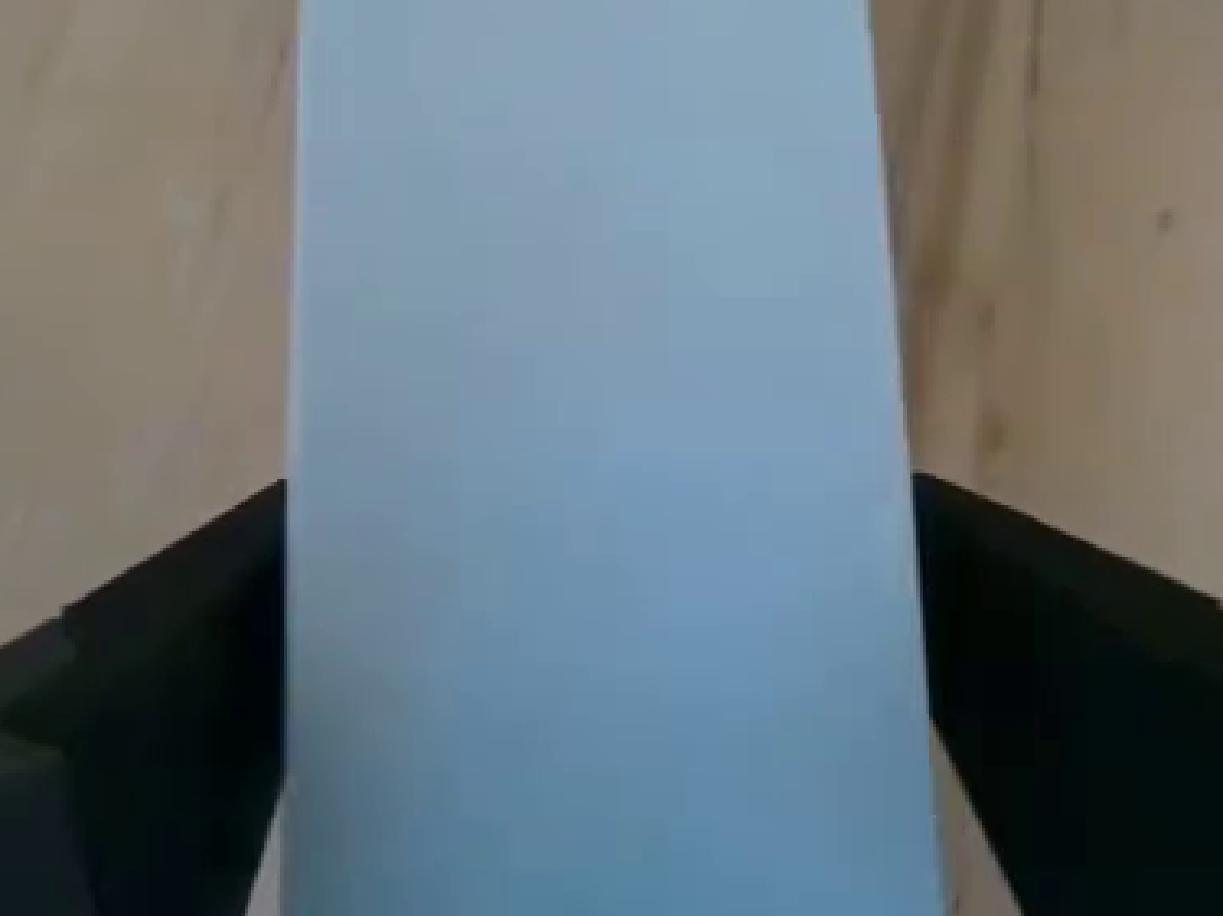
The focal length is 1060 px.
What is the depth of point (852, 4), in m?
0.09
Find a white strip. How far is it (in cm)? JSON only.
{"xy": [611, 660], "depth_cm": 8.2}
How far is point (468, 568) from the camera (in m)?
0.08
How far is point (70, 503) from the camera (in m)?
0.13
